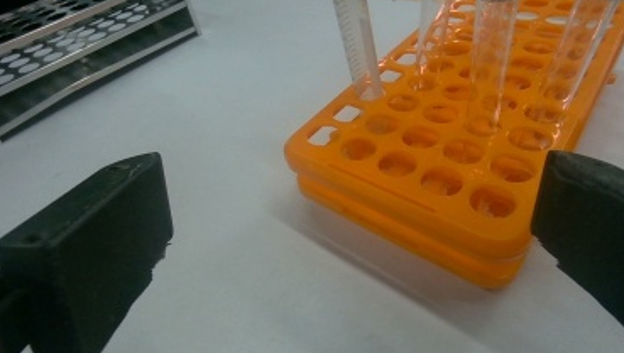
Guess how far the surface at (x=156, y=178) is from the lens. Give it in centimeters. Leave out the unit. 8.2
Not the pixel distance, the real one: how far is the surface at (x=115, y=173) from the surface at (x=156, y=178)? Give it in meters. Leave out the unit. 0.008
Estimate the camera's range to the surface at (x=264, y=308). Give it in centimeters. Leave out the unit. 18.4
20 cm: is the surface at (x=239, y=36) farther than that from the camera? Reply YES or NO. YES
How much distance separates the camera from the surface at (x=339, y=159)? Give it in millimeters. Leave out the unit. 180
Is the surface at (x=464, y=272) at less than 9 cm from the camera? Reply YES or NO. NO
